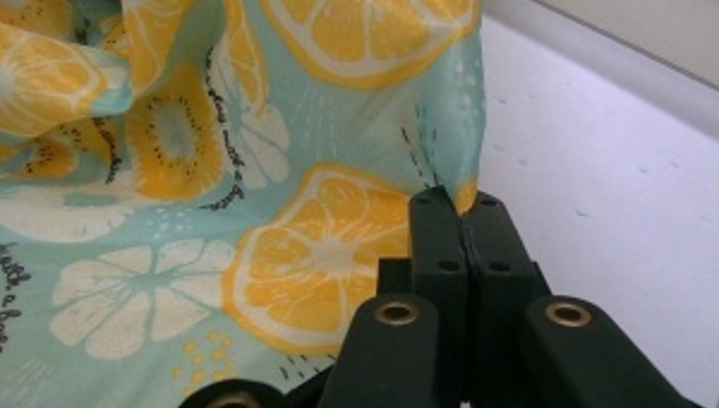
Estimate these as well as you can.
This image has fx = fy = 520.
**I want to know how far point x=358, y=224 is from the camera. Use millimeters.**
140 mm

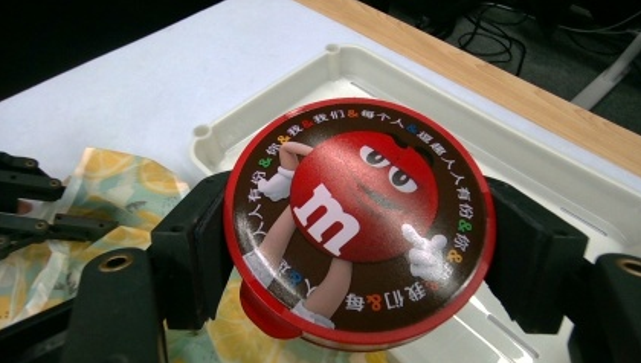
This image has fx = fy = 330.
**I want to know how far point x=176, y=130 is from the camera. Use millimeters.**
336 mm

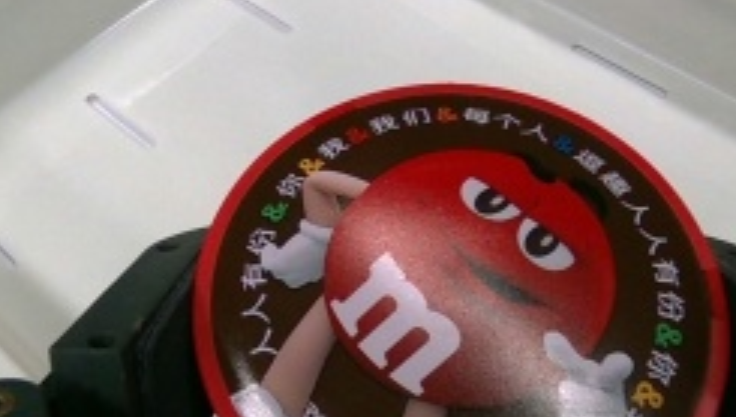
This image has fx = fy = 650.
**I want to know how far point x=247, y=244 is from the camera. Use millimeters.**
89 mm

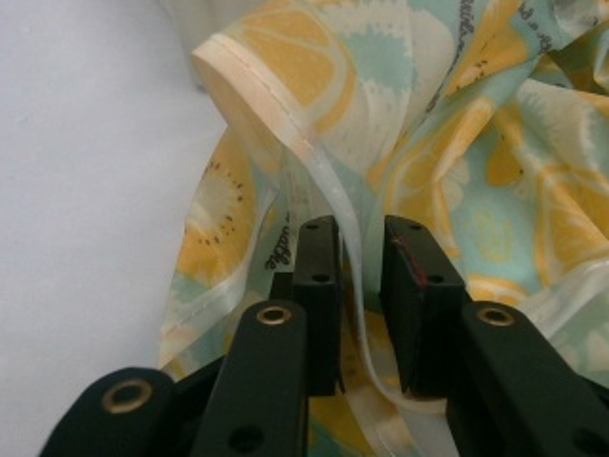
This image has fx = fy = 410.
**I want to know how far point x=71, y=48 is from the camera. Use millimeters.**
170 mm

